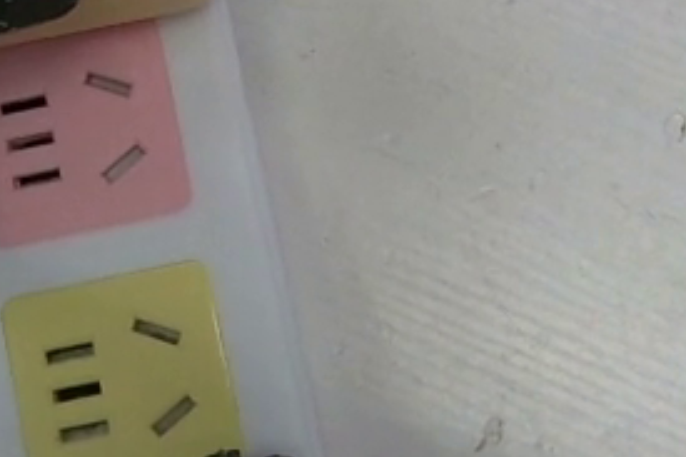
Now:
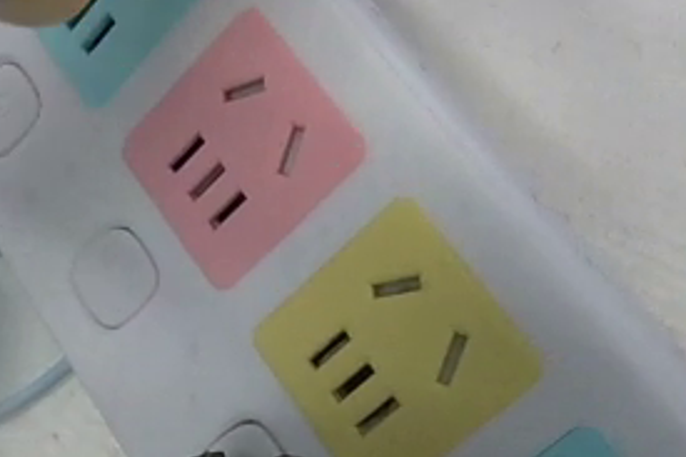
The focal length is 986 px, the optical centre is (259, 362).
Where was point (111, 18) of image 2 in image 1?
out of view
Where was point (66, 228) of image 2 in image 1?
out of view
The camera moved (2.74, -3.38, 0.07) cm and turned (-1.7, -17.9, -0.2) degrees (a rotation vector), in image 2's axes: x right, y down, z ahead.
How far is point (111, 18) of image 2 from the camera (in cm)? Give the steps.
Same point in image 1: out of view, so can't triangulate
Depth ≈ 16.6 cm
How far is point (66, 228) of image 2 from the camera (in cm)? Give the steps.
Same point in image 1: out of view, so can't triangulate
Depth ≈ 17.0 cm
